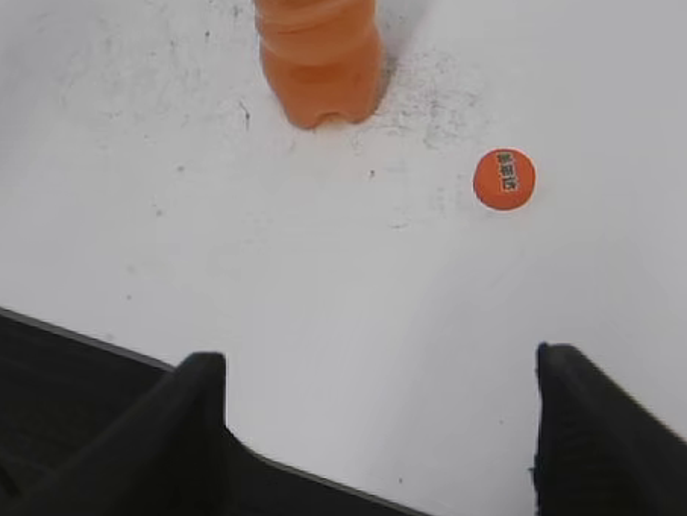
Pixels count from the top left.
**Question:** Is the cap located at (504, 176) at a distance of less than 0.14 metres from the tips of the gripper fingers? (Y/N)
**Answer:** N.

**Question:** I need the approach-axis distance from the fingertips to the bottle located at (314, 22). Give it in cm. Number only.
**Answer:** 22.4

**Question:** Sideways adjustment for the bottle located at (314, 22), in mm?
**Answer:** 24 left

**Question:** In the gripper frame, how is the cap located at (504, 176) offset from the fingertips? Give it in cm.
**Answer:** 6.1 right, 4.0 down, 23.2 forward

